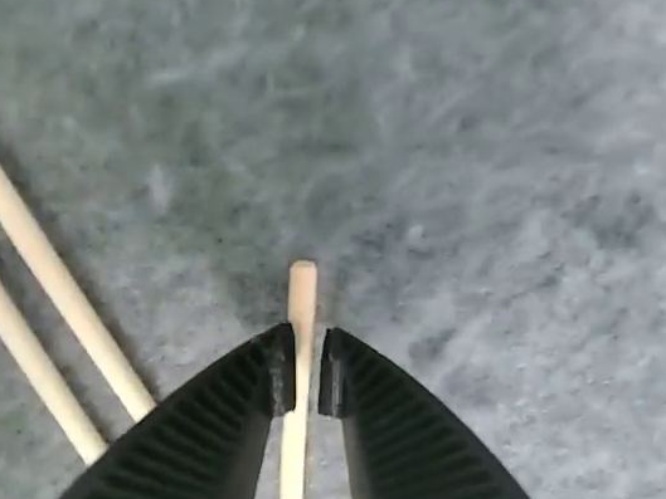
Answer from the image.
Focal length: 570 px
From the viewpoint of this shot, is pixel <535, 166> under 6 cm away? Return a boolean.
False
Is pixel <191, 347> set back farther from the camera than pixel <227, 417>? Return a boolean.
True
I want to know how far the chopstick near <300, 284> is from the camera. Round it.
14 cm
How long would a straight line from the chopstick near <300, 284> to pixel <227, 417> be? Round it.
4 cm
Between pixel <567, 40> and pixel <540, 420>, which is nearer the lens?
Pixel <567, 40>
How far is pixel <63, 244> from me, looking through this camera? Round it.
13 cm
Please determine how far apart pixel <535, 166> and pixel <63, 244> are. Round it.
11 cm
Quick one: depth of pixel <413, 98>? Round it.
12 cm
